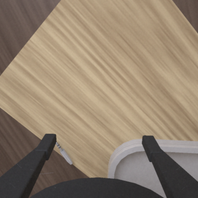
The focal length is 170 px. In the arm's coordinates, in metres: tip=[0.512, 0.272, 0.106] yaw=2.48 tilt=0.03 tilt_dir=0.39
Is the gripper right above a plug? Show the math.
Plug: pixel (64, 154)
Spot straight below the gripper: (100, 111)
Error right in the picture ≈ -0.045 m
Error up in the picture ≈ -0.058 m
Picture right, in the arm's axes = (cos(yaw), sin(yaw)) = (cos(2.48), sin(2.48)) = (-0.789, 0.614)
Picture up, in the arm's axes = (-sin(yaw), cos(yaw)) = (-0.614, -0.789)
Move = error right × picture right + error up × picture up = -0.045 × (-0.789, 0.614) + (-0.058) × (-0.614, -0.789) = (0.071, 0.018) m
Target = tip + move = (0.512, 0.272) + (0.071, 0.018) = (0.583, 0.290) m
Length of the move = √(0.071² + 0.018²) = 0.073 m
Lined up (within 0.02 m)? 0.073 ≥ 0.02, so no
